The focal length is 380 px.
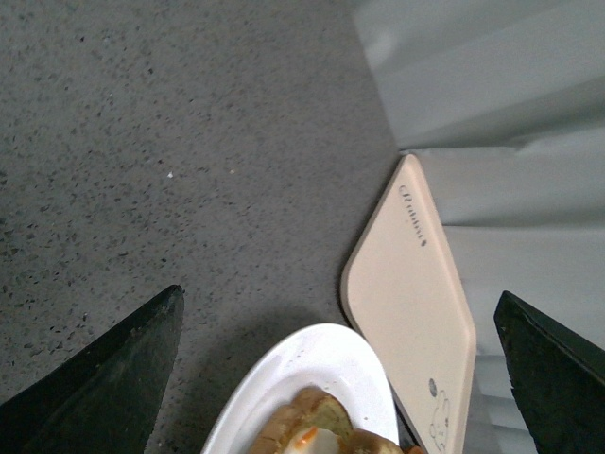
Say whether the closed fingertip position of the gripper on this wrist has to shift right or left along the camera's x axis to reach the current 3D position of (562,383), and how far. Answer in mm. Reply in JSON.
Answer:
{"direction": "right", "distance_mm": 43}

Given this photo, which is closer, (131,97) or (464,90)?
(131,97)

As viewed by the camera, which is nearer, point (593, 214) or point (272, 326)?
point (272, 326)

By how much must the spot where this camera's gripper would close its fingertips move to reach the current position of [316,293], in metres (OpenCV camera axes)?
(0.001, 0.031, 0.207)

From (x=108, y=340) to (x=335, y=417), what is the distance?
22.1cm

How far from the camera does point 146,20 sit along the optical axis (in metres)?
0.211

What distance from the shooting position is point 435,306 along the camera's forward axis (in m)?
0.538

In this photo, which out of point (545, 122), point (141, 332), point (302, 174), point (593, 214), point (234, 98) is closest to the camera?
point (141, 332)

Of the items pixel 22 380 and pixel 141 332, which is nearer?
pixel 141 332

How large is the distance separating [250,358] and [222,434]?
65 mm

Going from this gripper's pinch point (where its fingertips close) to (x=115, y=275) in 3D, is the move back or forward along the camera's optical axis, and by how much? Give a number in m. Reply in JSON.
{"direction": "forward", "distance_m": 0.076}

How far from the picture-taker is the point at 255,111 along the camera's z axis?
277 mm

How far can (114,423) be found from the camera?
0.233ft

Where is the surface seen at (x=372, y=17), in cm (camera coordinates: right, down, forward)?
(8.0, -24.5, 42.6)

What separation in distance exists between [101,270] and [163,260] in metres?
0.033

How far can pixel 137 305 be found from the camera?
7.29 inches

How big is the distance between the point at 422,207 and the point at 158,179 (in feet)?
1.343

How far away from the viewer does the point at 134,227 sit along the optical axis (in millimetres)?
189

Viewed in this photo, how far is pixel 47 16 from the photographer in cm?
16.9

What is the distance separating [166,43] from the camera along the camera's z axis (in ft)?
0.721

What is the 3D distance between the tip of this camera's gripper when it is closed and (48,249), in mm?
130

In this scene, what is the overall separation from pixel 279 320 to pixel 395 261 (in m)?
0.216

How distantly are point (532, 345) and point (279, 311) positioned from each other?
0.655ft

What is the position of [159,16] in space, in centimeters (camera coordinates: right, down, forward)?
(-8.3, -12.6, 21.8)

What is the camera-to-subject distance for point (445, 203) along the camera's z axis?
0.533 m

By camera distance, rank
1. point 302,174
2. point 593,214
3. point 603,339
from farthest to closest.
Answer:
1. point 603,339
2. point 593,214
3. point 302,174

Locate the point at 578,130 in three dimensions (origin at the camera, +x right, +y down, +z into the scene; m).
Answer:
(0.284, -0.106, 0.385)
